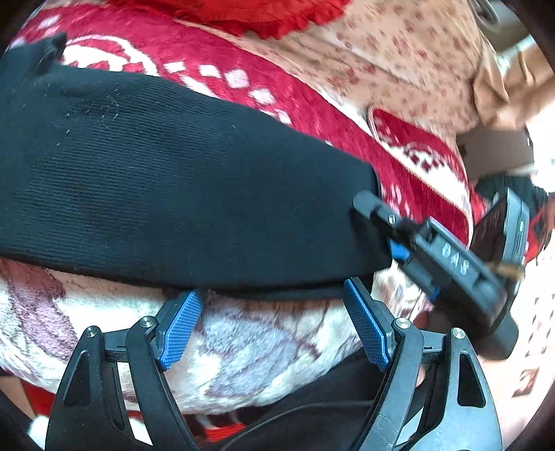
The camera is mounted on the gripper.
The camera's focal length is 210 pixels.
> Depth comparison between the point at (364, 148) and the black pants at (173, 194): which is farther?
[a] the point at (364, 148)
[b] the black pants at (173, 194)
a
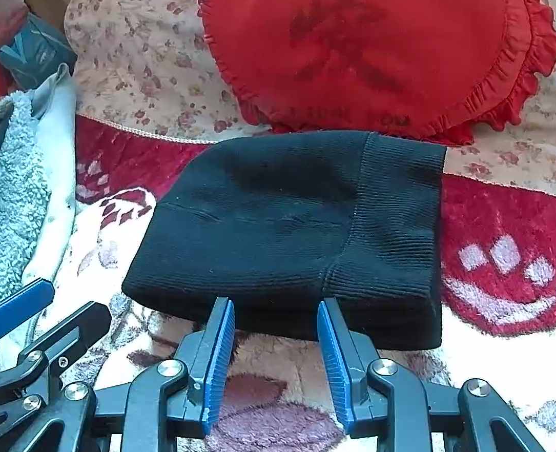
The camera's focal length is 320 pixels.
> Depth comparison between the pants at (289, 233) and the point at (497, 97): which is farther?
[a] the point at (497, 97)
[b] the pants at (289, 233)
a
